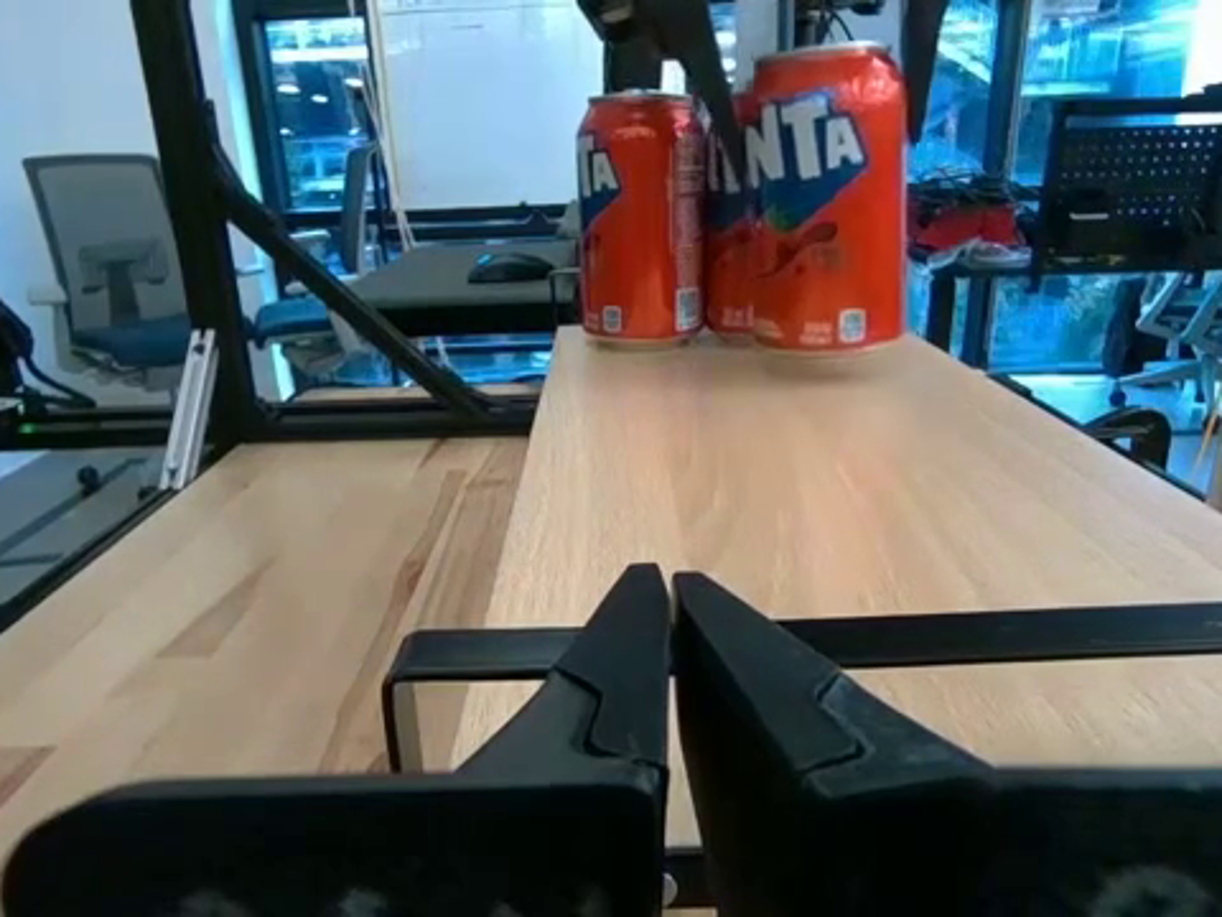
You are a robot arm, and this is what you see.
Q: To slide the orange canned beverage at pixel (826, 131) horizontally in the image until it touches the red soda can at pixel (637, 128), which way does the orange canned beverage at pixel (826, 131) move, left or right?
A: left
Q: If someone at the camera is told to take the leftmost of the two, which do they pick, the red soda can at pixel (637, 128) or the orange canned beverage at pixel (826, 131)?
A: the red soda can
